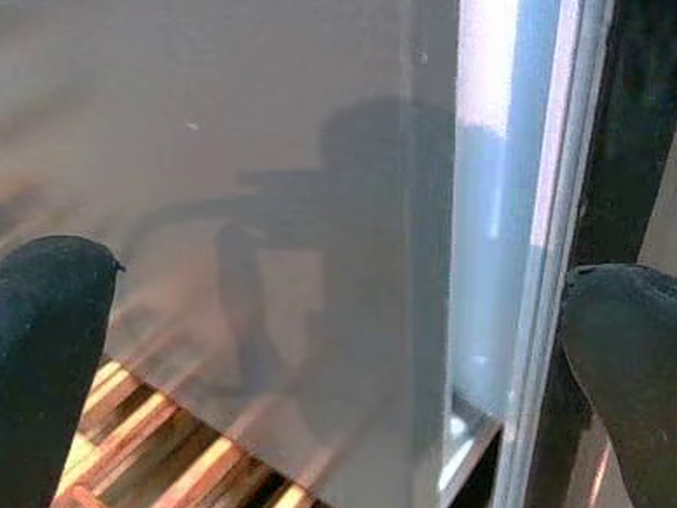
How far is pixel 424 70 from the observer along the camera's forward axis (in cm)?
14.7

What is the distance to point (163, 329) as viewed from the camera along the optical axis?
12.35 inches

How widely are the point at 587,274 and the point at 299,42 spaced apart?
86 mm

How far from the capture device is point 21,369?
2.68 inches

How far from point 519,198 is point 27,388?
0.131 m

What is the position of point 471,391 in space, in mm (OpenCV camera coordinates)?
(45, 47, 250)

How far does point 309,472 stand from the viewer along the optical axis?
1.017 ft

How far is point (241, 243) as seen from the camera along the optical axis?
0.224 meters

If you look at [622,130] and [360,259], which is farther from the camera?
[360,259]

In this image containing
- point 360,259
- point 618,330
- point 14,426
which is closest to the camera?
point 14,426

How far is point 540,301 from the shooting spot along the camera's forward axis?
0.174 m

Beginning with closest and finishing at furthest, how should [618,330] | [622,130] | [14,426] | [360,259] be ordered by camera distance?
[14,426] < [618,330] < [622,130] < [360,259]

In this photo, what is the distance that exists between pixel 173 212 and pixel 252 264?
0.112ft

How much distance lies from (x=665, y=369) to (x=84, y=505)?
318 millimetres

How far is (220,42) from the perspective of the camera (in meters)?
0.173

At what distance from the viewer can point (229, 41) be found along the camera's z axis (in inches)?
6.71

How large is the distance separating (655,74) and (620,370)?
0.201 feet

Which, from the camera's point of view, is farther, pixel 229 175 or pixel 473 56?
pixel 229 175

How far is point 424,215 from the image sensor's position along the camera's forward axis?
0.575ft

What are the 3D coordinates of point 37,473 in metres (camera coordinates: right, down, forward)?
(-0.032, 0.024, 0.075)

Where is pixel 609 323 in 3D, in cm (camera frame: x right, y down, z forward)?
(3.5, 0.9, 9.4)

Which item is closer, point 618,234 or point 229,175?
point 618,234

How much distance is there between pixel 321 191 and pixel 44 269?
11.2cm
